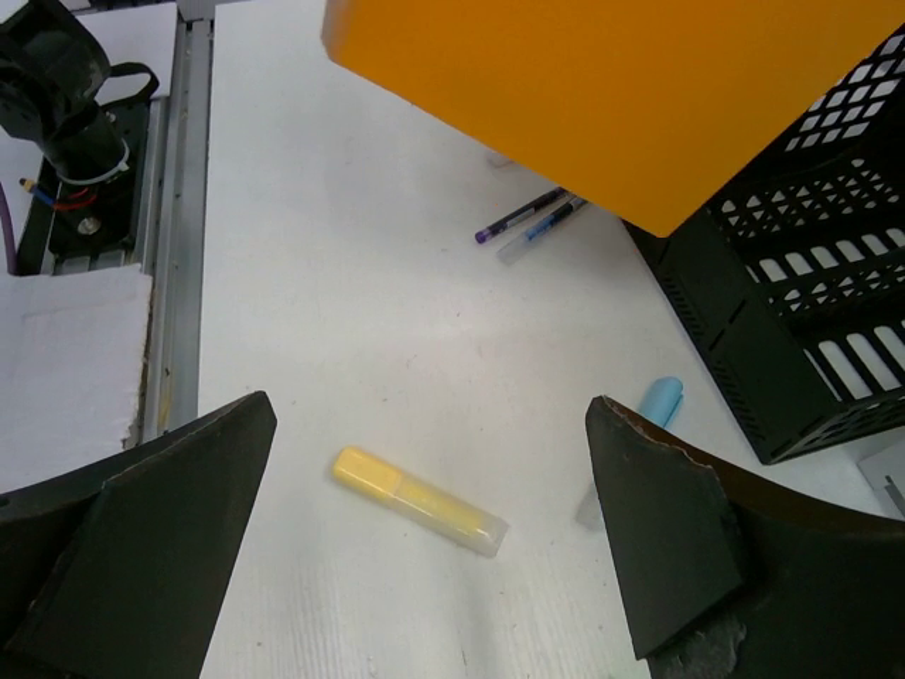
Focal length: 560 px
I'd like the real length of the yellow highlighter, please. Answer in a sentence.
Judging from the image, the yellow highlighter is about 11.6 cm long.
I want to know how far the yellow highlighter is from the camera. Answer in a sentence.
The estimated depth of the yellow highlighter from the camera is 34.6 cm.
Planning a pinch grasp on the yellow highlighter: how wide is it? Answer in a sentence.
In reality, the yellow highlighter is 2.2 cm wide.
